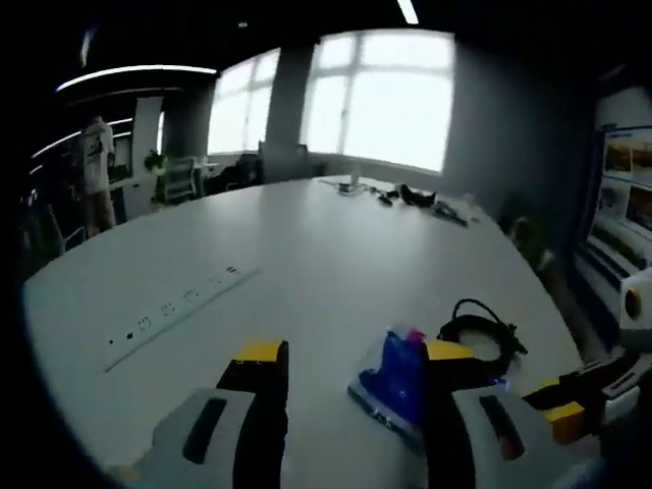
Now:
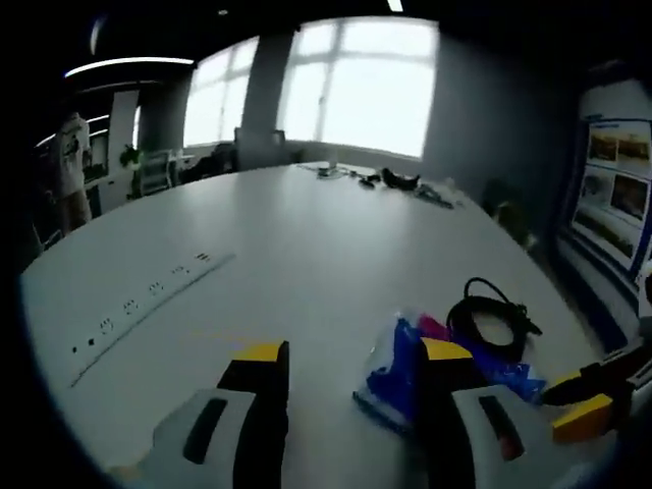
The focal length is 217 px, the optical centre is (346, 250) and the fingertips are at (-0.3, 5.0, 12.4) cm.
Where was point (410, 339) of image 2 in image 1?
[398, 350]
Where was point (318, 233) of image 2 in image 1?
[335, 251]
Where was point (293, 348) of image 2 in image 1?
[294, 352]
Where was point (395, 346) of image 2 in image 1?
[384, 355]
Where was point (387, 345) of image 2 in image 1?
[377, 354]
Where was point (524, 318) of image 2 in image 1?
[512, 337]
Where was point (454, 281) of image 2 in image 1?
[453, 300]
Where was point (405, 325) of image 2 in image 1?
[394, 337]
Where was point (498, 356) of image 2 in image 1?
[485, 368]
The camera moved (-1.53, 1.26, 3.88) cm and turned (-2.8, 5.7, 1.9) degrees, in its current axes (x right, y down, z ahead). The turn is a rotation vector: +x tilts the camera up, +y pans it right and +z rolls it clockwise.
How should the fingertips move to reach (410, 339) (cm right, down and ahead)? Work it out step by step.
Match in image 1: (398, 350)
Lens distortion: small
Without the rotation = (398, 350) rotated by (2.8, -5.7, -1.9) degrees = (378, 334)
Shift in x = 378 - 410 = -32 px
Pixels from centre = 378 - 346 = 32 px
Depth = (focal length * move right - pixels from centre * move ahead) / shift = (217 * (-1.53) - 32 * 3.88) / (-32) = (-332.01 - 124.16) / (-32) = -456.17 / (-32) = 14.3 cm
Right of the camera ≈ 4.6 cm
Down from the camera ≈ 6.4 cm
Offset = (right, down, depth) - fingertips = (4.6, 6.4, 14.3) - (-0.3, 5.0, 12.4) = (4.9, 1.4, 1.9) cm
Between the fingers? no
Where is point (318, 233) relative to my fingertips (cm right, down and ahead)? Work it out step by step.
Match in image 1: (335, 251)
Lens distortion: small
Without the rotation = (335, 251) rotated by (2.8, -5.7, -1.9) degrees = (313, 241)
Shift in y = 241 - 233 = 8 px, too small to triangulate
Estimated depth ≈ 36.7 cm
Right of the camera ≈ -4.9 cm
Down from the camera ≈ -2.8 cm
Offset = (right, down, depth) - fingertips = (-4.9, -2.8, 36.7) - (-0.3, 5.0, 12.4) = (-4.6, -7.8, 24.3) cm
Between the fingers? no
